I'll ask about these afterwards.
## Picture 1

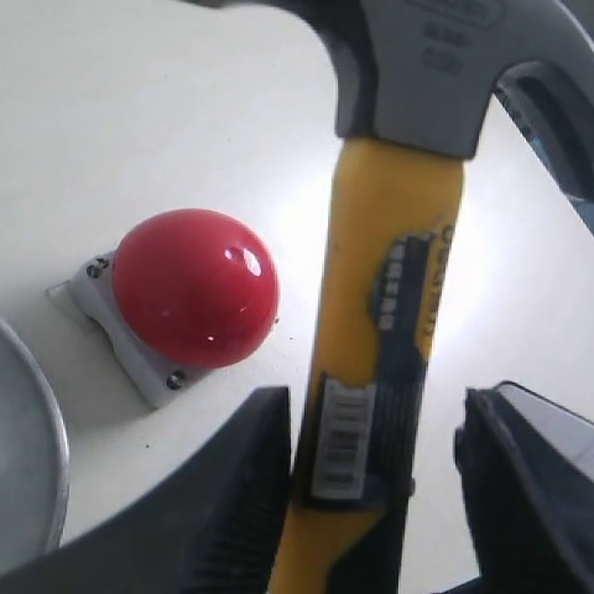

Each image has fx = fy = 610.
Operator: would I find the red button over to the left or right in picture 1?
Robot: Left.
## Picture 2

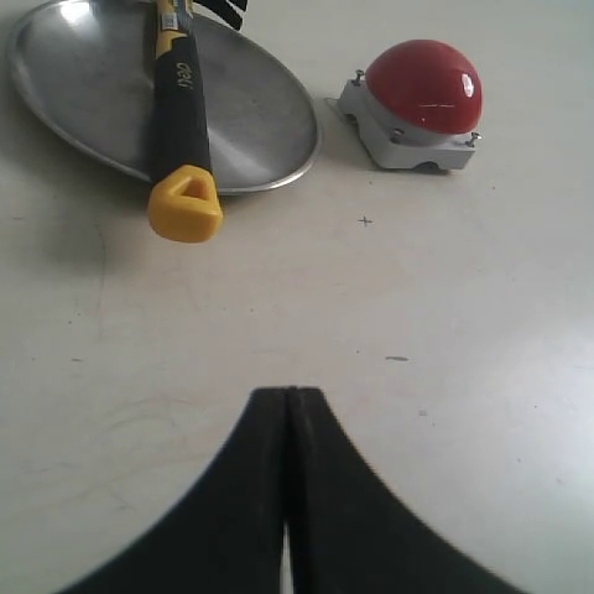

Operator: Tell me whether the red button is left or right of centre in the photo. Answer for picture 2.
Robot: Right.
